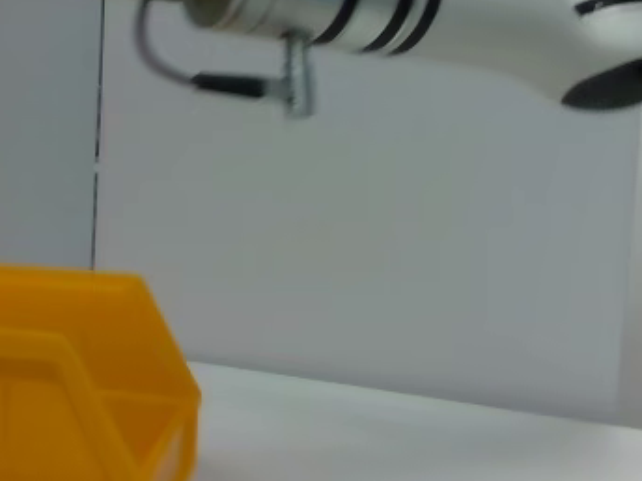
The camera sees the point at (542, 129) at a depth of 81.4 cm.
The depth of the point at (249, 189) exceeds that of the point at (562, 448) by 12.0 cm.
Measured from the camera, the point at (486, 213) is 83.0 cm away.
The real-world distance between the point at (45, 431) and the point at (318, 422) is approximately 33.4 cm.
From the viewpoint, the point at (318, 422) is farther than the point at (45, 431) by approximately 31.4 cm.
The point at (252, 276) sits 87.6 cm from the camera.
The distance separating the point at (542, 129) and the point at (249, 189) is roughly 21.8 cm.
